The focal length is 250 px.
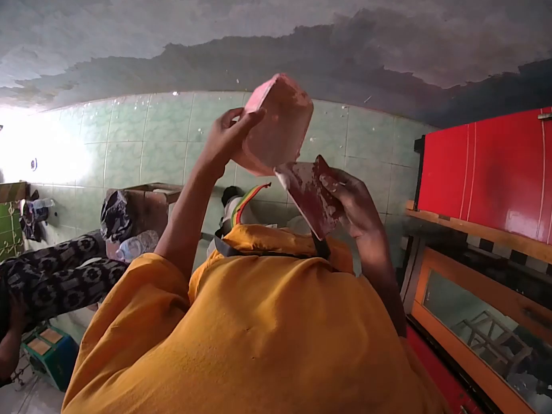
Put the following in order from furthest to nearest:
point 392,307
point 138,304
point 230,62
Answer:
point 230,62 → point 392,307 → point 138,304

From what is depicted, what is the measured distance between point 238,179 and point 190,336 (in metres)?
1.161

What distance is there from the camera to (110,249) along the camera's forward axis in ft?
2.656

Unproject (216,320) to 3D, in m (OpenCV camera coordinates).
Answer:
(-0.054, 0.102, 0.200)

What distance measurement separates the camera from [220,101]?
4.114ft

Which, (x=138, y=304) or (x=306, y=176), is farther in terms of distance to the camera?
(x=306, y=176)

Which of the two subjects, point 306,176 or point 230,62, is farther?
point 230,62

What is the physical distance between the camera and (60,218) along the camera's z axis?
1285 mm

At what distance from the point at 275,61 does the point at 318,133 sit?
51.5cm

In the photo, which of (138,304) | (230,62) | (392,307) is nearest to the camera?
(138,304)

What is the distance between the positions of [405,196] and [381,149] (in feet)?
1.024

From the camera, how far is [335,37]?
0.640m

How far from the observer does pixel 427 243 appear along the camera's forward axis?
1195 millimetres

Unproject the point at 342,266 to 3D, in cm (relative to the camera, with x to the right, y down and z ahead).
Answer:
(13.3, 11.8, 46.9)

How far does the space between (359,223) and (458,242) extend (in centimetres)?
130.5

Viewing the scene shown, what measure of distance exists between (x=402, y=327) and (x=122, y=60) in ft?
4.310

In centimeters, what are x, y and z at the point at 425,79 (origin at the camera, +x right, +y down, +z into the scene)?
(61.3, -53.3, 77.6)

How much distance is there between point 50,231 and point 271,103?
1.975 metres

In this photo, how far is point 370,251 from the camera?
1.263 feet

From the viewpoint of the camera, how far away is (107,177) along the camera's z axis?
1282 mm

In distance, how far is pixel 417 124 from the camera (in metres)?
1.273

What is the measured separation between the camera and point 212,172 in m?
0.363
